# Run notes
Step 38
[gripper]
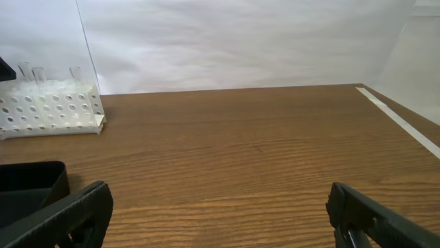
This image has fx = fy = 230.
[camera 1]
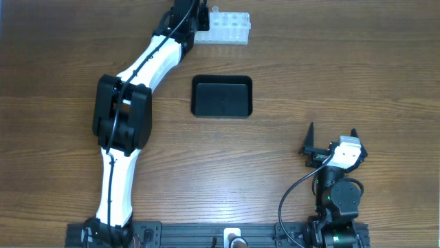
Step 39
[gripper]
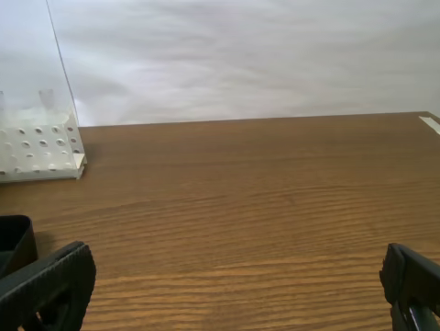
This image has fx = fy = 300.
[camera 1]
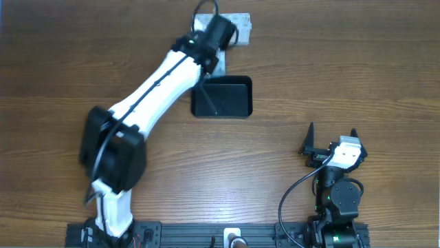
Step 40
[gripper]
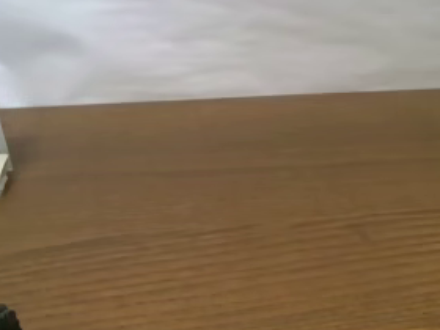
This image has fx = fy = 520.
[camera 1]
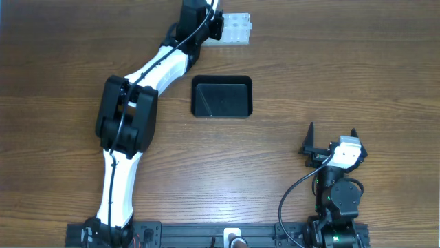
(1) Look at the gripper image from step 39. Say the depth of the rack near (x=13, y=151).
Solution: Looking through the camera, the rack near (x=13, y=151) is about 42.5 cm away.
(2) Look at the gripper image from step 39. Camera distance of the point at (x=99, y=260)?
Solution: The distance from the camera to the point at (x=99, y=260) is 32.5 cm.
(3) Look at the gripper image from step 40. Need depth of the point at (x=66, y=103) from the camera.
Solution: The point at (x=66, y=103) appears at a camera distance of 62.9 cm.
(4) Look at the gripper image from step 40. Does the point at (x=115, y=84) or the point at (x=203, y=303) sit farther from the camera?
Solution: Checking the point at (x=115, y=84) against the point at (x=203, y=303), the farther from the camera turns out to be the point at (x=115, y=84).
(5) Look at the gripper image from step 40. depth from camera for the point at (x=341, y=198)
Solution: The point at (x=341, y=198) is at a depth of 44.7 cm.
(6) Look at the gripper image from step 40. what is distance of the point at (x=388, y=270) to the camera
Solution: The camera is separated from the point at (x=388, y=270) by 36.4 cm.
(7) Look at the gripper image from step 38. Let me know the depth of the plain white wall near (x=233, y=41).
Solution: The plain white wall near (x=233, y=41) sits 57.9 cm from the camera.
